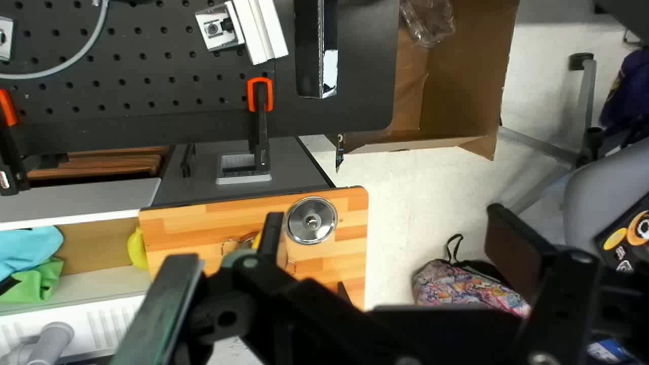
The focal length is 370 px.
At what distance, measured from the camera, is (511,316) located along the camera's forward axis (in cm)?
9.5

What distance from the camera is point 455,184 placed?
136.0 centimetres

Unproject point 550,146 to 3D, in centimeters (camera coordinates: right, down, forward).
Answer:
(80.4, -13.0, 132.1)

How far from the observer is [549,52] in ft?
4.160

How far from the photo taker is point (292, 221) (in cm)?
65.2

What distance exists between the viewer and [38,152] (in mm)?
410

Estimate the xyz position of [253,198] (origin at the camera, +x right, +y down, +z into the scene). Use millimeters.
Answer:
(-119, 27, 629)

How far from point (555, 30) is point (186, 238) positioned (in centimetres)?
132.4

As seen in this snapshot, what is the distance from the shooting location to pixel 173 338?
83 mm

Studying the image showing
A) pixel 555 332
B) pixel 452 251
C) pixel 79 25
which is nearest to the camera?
pixel 555 332

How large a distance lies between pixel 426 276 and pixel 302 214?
0.908 m

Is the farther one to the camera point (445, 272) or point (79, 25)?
point (445, 272)

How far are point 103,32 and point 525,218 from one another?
59.98 inches

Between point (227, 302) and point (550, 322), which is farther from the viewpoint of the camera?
point (227, 302)

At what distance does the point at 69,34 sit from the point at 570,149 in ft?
5.113

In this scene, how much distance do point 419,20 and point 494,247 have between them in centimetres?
96.8

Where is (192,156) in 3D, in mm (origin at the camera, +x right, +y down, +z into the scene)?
(-301, -60, 853)

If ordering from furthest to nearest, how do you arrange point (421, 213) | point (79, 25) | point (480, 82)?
point (421, 213) > point (480, 82) > point (79, 25)

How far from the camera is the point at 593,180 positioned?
3.010ft

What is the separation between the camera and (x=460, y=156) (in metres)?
1.323

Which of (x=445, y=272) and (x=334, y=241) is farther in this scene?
(x=445, y=272)

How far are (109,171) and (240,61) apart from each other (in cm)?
51.0

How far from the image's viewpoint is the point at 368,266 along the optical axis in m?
1.418
